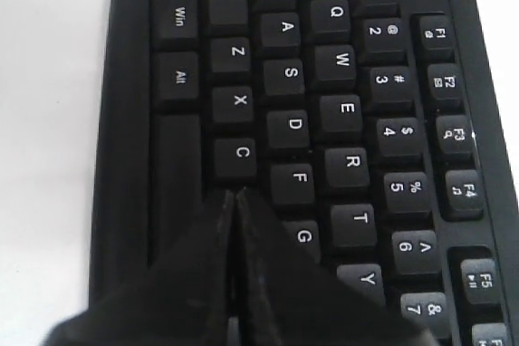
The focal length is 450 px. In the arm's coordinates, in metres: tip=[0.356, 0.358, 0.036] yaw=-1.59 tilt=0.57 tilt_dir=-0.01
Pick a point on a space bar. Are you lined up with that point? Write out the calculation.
Space bar: pixel (177, 183)
Where the gripper would land: (231, 239)
Gap right in the picture ~ -0.019 m
Gap up in the picture ~ 0.019 m
Picture right, in the arm's axes = (cos(yaw), sin(yaw)) = (cos(-1.59), sin(-1.59)) = (-0.019, -1.000)
Picture up, in the arm's axes = (-sin(yaw), cos(yaw)) = (1.000, -0.019)
Move = gap right * picture right + gap up * picture up = -0.019 * (-0.019, -1.000) + 0.019 * (1.000, -0.019) = (0.019, 0.019) m
New position = tip + move = (0.356, 0.358) + (0.019, 0.019) = (0.375, 0.377) m
Length of the move = sqrt(0.019**2 + 0.019**2) = 0.027 m
Lined up (within 0.02 m)? 0.027 >= 0.02, so no
